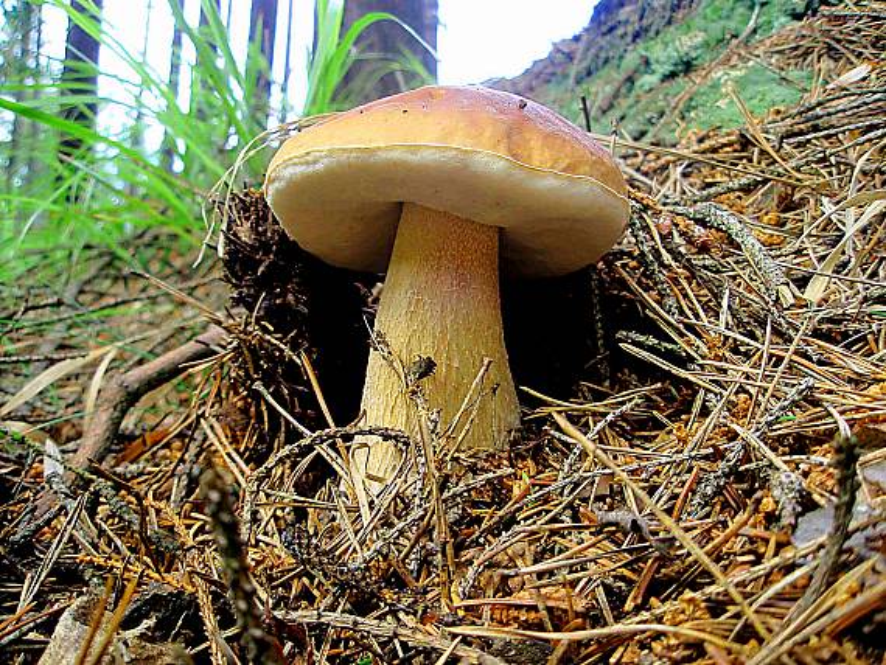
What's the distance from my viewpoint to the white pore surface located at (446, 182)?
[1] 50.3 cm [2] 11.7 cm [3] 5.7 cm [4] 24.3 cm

[4] 24.3 cm

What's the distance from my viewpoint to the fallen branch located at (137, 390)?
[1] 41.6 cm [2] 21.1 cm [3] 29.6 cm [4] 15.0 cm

[3] 29.6 cm

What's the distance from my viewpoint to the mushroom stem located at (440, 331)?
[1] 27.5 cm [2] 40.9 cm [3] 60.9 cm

[1] 27.5 cm

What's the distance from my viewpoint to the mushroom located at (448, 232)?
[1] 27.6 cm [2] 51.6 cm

[1] 27.6 cm

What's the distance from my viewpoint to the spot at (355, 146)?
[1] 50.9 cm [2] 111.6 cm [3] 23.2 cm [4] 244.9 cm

[3] 23.2 cm

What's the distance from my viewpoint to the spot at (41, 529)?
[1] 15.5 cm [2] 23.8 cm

[2] 23.8 cm

